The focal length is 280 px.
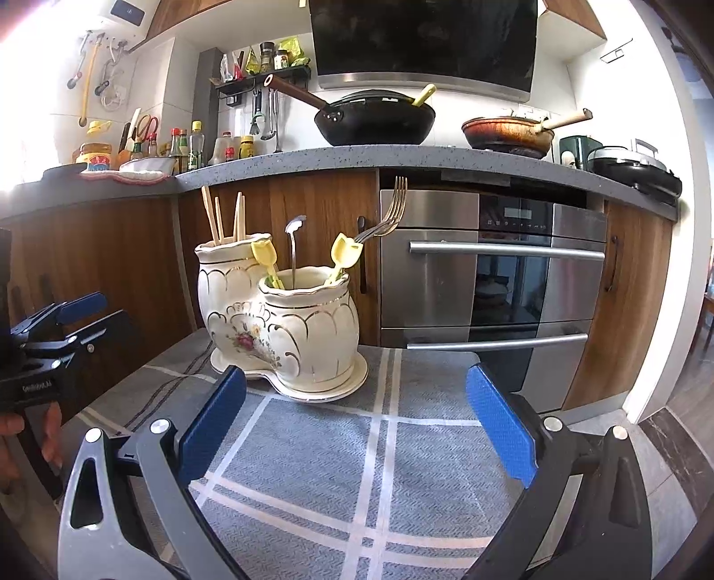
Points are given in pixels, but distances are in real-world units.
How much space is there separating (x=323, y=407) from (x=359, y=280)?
34.0 cm

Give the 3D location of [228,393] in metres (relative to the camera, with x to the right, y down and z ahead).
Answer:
(-0.046, 0.038, 0.089)

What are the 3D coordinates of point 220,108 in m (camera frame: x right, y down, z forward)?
(-0.607, -0.838, 0.933)

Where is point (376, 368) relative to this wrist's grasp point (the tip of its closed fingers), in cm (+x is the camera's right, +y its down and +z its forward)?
(2.5, 4.9, 17.1)

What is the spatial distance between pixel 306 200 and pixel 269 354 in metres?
0.372

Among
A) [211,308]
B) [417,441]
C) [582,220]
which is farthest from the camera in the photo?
[582,220]

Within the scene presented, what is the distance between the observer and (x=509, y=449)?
0.067 metres

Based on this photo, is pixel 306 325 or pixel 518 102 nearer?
pixel 306 325

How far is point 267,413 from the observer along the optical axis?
0.772ft

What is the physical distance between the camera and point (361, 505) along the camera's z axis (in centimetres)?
14.2

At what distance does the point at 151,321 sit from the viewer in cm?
46.8

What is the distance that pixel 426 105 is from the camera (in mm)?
593

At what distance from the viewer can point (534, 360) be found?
58.0cm

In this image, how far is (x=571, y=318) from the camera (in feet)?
1.757

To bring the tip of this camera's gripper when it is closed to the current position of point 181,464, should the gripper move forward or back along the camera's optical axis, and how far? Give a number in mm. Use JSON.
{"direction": "back", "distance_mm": 76}

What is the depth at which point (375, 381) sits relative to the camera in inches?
11.02

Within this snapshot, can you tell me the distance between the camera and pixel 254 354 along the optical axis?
0.828 ft

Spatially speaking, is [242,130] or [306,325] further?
[242,130]

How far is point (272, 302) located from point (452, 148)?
430mm

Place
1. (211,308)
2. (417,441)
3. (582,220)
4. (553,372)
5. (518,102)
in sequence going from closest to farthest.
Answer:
(417,441) → (211,308) → (582,220) → (553,372) → (518,102)

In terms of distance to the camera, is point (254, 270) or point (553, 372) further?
point (553, 372)

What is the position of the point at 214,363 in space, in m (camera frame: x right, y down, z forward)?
(-0.158, 0.081, 0.276)

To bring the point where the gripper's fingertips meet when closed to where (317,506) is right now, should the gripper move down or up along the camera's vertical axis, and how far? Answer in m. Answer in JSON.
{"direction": "down", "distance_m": 0.107}

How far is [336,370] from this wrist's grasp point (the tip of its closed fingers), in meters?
0.111

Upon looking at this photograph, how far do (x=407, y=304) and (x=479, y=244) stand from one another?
19.3 centimetres

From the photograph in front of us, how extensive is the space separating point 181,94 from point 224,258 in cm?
113.7

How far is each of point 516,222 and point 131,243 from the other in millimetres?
789
